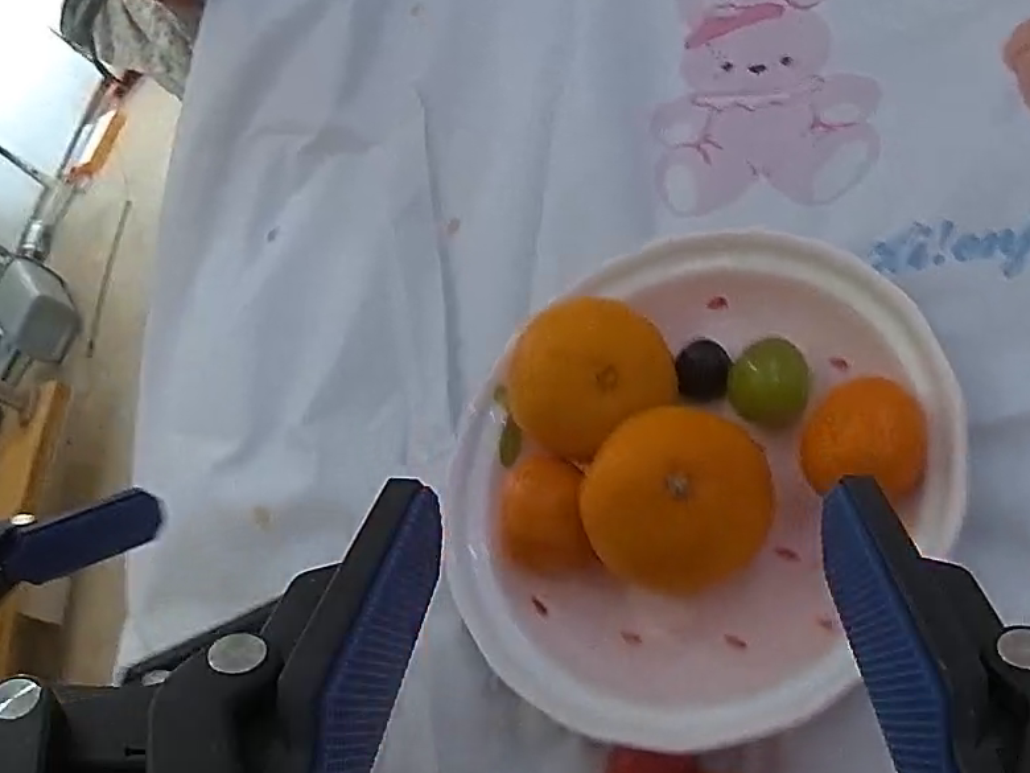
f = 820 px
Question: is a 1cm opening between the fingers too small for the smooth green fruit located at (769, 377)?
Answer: Yes.

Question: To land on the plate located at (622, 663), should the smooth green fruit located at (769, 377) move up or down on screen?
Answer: Down.

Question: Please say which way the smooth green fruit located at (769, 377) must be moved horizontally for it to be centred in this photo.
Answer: Left.

